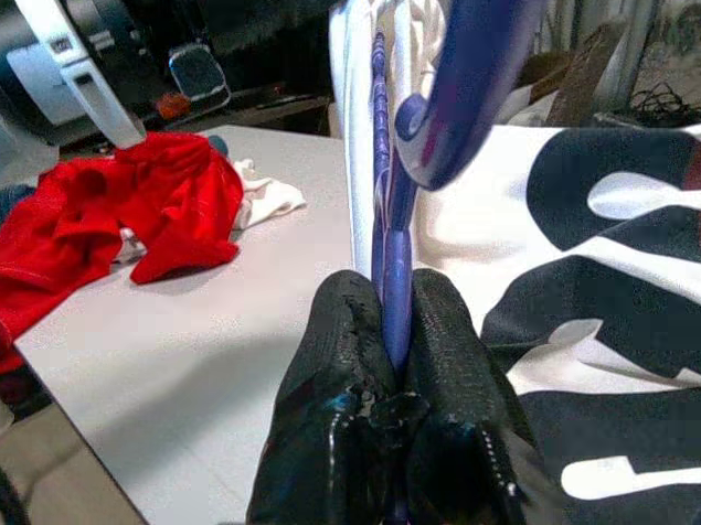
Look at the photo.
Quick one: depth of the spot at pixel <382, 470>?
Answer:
Close to 6 centimeters.
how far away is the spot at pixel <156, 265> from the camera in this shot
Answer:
The spot at pixel <156, 265> sits about 48 centimeters away.
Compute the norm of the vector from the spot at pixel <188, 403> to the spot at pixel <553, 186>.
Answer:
Just about 28 centimeters.
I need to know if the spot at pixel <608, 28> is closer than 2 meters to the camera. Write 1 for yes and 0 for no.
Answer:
1
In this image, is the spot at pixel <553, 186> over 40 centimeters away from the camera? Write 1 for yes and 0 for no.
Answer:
0
